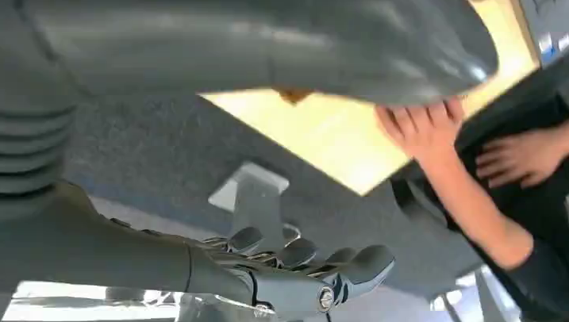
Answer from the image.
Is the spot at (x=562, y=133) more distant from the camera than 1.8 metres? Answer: No.
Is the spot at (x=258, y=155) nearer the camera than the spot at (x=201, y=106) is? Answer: No.
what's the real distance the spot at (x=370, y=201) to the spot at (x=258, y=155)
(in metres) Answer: Estimated: 0.81 metres.
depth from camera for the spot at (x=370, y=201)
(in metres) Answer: Close to 2.06 metres.
